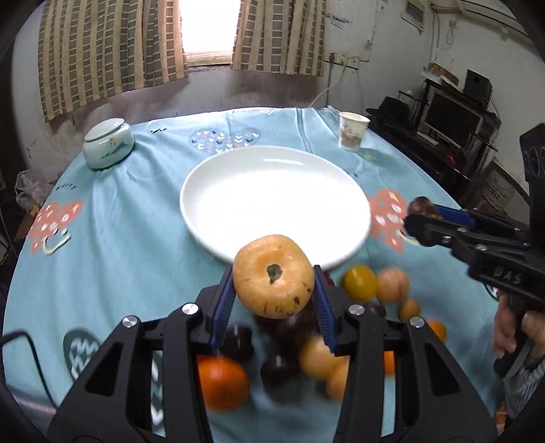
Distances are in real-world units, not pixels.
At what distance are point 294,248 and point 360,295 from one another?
0.398 feet

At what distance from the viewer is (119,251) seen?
0.703ft

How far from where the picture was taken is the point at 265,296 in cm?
9.3

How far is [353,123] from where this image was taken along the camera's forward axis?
40.5cm

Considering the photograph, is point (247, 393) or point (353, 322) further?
point (247, 393)

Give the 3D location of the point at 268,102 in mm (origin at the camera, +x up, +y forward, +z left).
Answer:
(624, 1028, 21)

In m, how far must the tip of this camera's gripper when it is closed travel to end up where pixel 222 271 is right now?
0.106

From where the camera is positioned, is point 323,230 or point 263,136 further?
point 263,136

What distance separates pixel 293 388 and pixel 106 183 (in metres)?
0.436

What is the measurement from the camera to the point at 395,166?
40.8cm

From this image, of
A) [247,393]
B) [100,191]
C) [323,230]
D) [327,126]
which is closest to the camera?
[247,393]

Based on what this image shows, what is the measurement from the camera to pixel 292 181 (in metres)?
0.342

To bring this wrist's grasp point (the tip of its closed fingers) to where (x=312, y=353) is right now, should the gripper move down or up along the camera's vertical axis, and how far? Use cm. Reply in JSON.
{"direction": "down", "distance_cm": 7.5}

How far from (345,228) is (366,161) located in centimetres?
23.5

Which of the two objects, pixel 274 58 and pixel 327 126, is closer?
pixel 327 126

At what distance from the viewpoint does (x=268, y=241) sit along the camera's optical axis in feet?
0.366

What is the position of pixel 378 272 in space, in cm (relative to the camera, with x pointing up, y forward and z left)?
(-6.9, 22.9, -13.2)

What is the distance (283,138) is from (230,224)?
11.17 inches

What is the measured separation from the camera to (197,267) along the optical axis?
0.218 metres

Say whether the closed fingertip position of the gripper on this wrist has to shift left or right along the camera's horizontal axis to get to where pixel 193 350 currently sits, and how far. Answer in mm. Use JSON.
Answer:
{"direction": "left", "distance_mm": 27}

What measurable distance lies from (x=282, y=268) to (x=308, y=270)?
1.4 centimetres

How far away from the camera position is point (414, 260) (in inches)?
9.50

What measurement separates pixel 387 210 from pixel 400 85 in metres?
1.379

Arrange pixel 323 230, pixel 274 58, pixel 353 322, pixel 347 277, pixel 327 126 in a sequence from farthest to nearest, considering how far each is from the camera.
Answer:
pixel 274 58 > pixel 327 126 > pixel 323 230 > pixel 347 277 > pixel 353 322

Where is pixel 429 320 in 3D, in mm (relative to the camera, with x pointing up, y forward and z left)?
(-126, 176, -190)

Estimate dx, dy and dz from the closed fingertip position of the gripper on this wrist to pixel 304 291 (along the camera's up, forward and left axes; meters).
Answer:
(-0.002, -0.034, -0.016)

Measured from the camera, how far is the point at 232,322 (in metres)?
0.180
